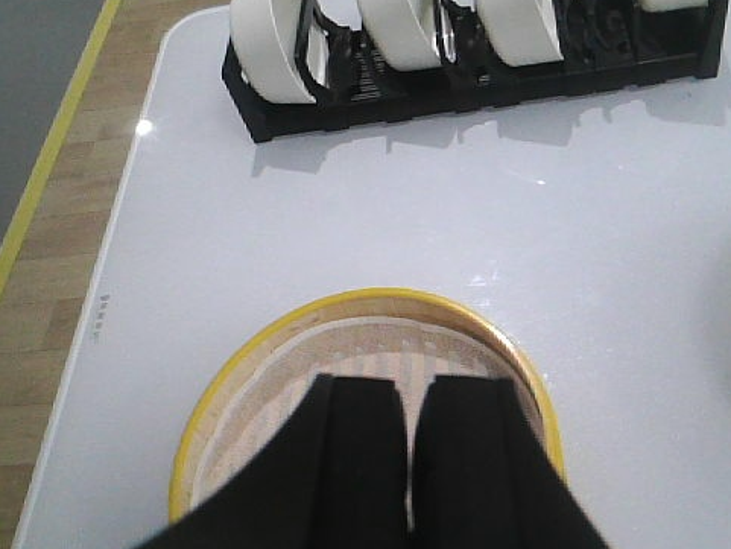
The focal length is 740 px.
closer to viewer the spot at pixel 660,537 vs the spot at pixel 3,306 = spot at pixel 660,537
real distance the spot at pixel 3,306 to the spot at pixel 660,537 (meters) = 1.70
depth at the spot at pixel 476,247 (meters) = 0.56
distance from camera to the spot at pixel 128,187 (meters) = 0.69
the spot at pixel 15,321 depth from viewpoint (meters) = 1.75
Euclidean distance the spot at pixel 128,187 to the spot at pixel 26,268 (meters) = 1.30
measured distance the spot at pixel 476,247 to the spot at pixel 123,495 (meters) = 0.30
